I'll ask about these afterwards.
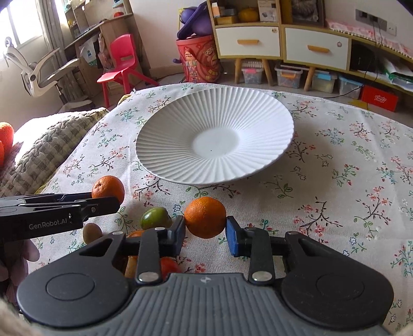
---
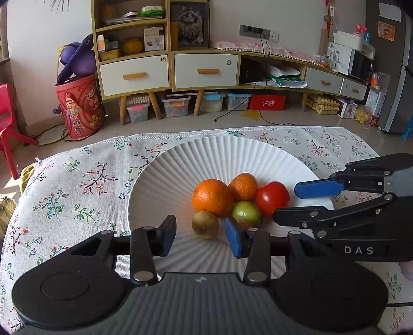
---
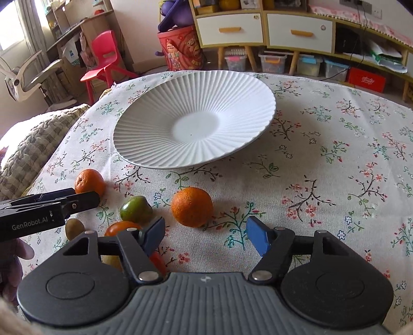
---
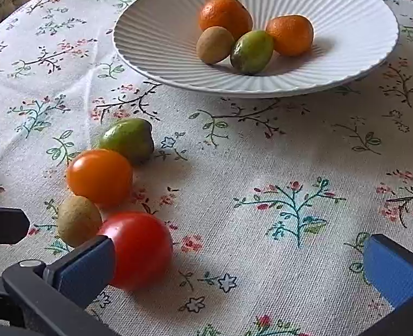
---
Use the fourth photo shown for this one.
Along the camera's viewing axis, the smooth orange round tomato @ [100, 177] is 8 inches out.
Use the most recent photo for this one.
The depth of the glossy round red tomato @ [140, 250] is 7 inches.
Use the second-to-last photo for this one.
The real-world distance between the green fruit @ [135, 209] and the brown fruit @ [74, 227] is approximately 3 inches.
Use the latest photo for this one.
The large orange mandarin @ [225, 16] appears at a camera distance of 11 inches.
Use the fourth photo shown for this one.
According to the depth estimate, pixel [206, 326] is 6 inches from the camera.
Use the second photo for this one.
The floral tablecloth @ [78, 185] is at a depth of 9 inches.
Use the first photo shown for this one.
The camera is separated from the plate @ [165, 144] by 10 inches.
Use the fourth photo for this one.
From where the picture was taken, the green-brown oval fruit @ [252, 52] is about 10 inches away.
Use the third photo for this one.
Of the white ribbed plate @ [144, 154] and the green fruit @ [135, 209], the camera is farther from the white ribbed plate.
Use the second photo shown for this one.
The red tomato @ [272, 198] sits 7 inches from the camera.
